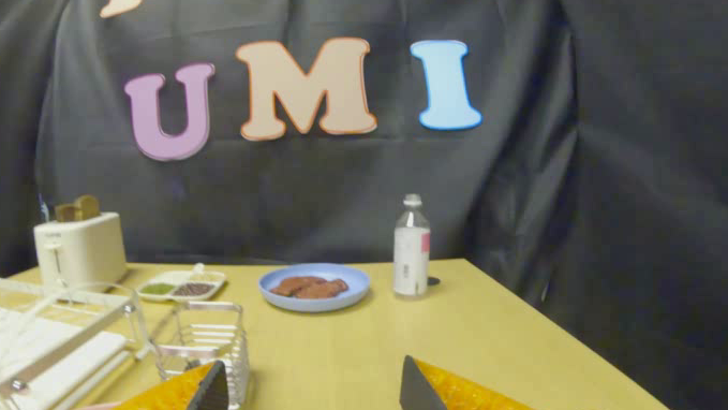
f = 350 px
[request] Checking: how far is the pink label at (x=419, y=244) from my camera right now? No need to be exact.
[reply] Approx. 56 cm.
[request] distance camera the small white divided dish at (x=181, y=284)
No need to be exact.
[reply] Approx. 58 cm.
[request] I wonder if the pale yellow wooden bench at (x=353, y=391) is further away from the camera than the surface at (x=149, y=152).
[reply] Nope.
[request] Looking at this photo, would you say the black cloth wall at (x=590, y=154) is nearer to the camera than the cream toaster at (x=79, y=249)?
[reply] Nope.
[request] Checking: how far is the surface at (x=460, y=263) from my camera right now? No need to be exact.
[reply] Approx. 77 cm.
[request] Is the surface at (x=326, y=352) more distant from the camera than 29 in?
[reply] Nope.
